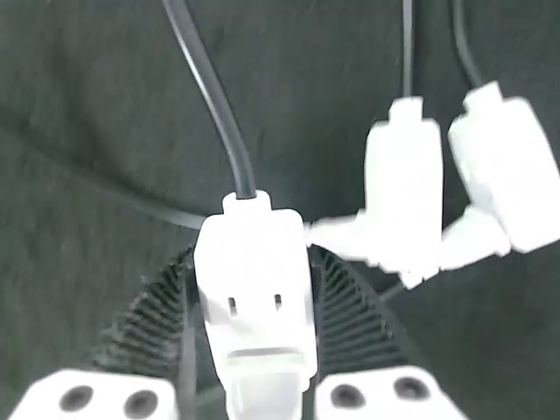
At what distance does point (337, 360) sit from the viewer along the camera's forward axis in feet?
0.278

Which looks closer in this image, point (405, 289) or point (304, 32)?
point (304, 32)

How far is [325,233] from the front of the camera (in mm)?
153

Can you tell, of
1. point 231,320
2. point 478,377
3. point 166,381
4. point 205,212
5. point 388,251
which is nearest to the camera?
point 166,381

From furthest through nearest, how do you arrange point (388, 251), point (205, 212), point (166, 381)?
point (205, 212) > point (388, 251) > point (166, 381)

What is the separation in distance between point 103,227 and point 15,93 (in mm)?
58

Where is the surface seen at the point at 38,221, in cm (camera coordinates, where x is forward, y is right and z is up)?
(15.8, -9.4, -0.7)

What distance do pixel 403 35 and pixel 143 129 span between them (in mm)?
104

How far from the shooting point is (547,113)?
0.505 feet

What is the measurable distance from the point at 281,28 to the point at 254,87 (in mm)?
23

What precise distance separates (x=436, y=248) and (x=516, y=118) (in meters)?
0.050

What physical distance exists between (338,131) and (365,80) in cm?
2.1

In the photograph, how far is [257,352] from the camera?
11.6 cm

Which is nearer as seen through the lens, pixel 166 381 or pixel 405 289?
pixel 166 381

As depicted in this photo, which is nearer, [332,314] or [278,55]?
[332,314]

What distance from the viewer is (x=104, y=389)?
0.074 metres

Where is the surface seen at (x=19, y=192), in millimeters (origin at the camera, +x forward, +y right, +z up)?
(155, -99, 4)

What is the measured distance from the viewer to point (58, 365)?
6.86 inches

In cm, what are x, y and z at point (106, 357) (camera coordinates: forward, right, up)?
(8.3, -3.5, -3.2)

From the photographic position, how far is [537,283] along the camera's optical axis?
0.561ft

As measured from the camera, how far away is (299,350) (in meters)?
0.114

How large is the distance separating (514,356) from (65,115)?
214 millimetres

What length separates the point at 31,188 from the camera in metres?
0.155
